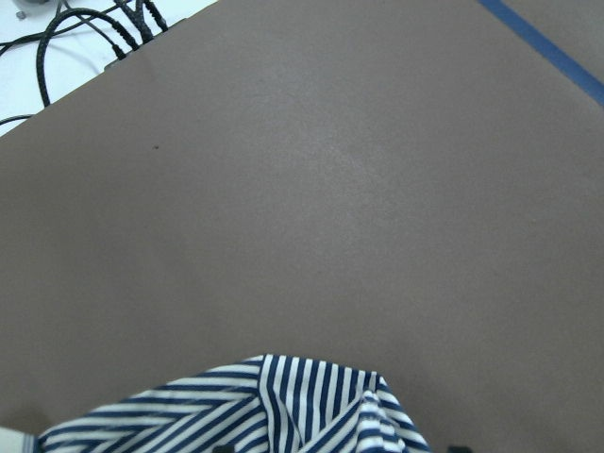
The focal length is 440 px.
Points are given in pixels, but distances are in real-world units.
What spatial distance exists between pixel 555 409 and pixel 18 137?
0.341m

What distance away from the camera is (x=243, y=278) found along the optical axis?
22.6cm

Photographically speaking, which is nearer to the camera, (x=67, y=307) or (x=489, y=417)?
(x=489, y=417)

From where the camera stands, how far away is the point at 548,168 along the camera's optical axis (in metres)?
0.221

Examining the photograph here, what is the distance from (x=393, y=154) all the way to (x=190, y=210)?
0.385 ft

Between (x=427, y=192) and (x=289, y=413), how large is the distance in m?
0.127

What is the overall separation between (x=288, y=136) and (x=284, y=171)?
0.075 ft

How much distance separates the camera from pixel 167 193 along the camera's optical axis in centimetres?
25.3

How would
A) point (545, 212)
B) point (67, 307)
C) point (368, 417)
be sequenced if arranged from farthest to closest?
point (67, 307) → point (545, 212) → point (368, 417)

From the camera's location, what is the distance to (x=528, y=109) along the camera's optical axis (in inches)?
9.24

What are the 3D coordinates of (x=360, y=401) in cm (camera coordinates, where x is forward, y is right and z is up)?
(18.6, 2.4, -7.5)

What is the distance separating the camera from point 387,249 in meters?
0.220

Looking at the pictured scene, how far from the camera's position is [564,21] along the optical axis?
0.822 feet

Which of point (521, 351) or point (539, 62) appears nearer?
point (521, 351)

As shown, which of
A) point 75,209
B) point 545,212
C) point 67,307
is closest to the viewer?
point 545,212

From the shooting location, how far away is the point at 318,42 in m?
0.275

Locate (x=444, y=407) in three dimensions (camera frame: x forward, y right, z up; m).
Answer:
(0.190, 0.062, -0.079)

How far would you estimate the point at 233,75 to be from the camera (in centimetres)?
27.7

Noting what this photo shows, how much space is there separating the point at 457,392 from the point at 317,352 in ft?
0.210

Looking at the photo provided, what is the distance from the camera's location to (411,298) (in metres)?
0.209

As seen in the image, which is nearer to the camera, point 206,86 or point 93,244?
point 93,244

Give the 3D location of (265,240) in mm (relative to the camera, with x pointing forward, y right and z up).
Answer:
(232, -20, -8)

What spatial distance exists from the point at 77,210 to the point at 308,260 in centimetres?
14.3
